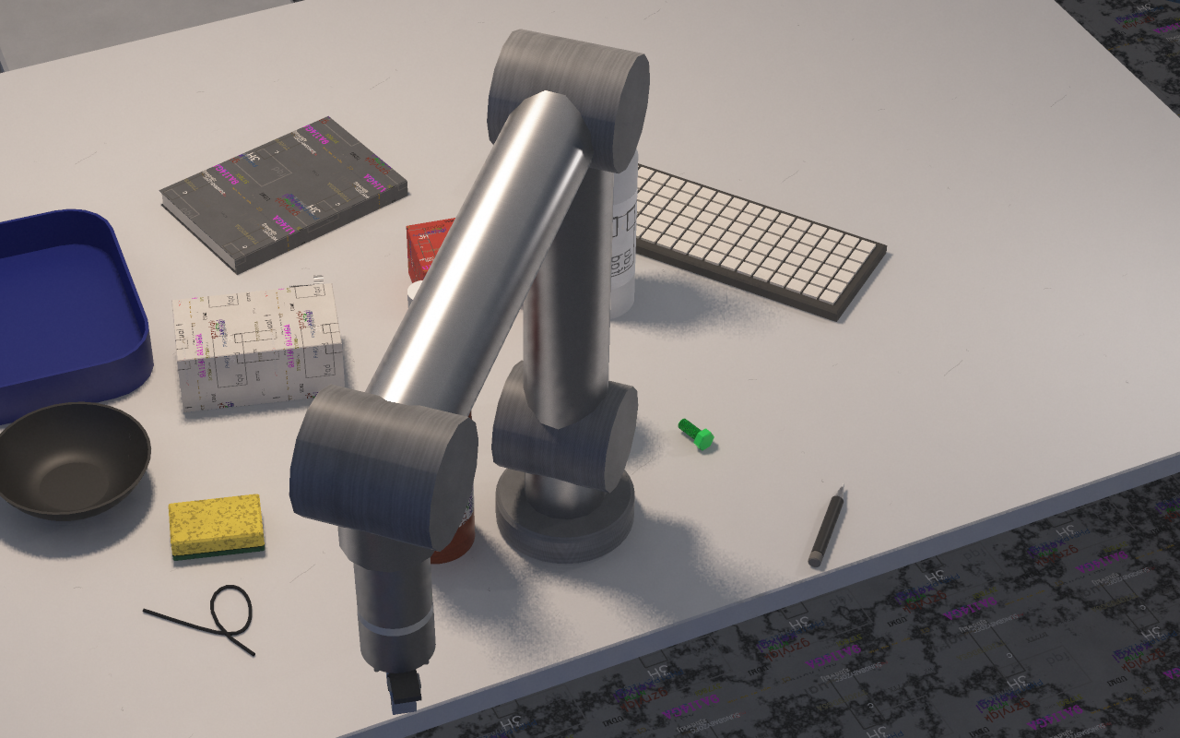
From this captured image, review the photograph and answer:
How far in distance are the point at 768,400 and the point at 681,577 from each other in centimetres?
26.2

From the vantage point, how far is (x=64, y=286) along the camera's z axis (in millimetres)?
2685

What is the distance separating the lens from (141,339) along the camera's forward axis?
2.55 m

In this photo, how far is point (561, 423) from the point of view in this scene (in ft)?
7.58

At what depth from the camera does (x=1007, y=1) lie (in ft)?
10.21

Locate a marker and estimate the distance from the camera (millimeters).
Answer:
(826, 529), 2414 millimeters

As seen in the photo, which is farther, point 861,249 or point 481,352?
point 861,249

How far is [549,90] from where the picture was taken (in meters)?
2.08

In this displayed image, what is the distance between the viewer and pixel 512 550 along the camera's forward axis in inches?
94.75

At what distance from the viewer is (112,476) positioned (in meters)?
2.47

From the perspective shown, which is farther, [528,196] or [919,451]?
[919,451]

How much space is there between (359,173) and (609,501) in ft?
1.94

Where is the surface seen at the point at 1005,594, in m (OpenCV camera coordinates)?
(0.577, 0.313, 3.547)

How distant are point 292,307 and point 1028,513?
0.75m

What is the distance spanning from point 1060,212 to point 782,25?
459mm

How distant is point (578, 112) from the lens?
207.1cm

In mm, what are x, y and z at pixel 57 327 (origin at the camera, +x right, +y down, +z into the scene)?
(-549, -43, 2636)

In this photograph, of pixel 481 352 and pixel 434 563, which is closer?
pixel 481 352

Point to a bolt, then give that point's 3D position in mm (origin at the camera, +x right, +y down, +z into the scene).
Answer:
(697, 434), at (105, 64, 2503)
